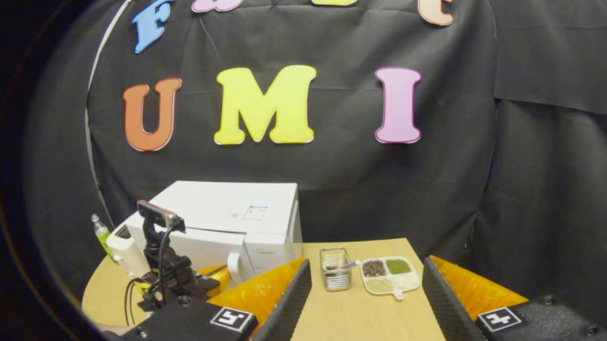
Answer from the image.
Please report the distance between the lens and the basket at (335,268). The image puts the basket at (335,268) at a depth of 56 cm.
Let me know whether the microwave oven at (236,225) is farther from the camera than 100 cm. no
Compute the norm of the vector from the food tray at (391,274) to the microwave oven at (236,225). The 3D distance between the food tray at (391,274) and the microwave oven at (236,225) comes to 43 cm.
Which of these is closer to the viewer: pixel (307,157) or the food tray at (391,274)? Measured from the camera, the closer of pixel (307,157) and the food tray at (391,274) is the food tray at (391,274).
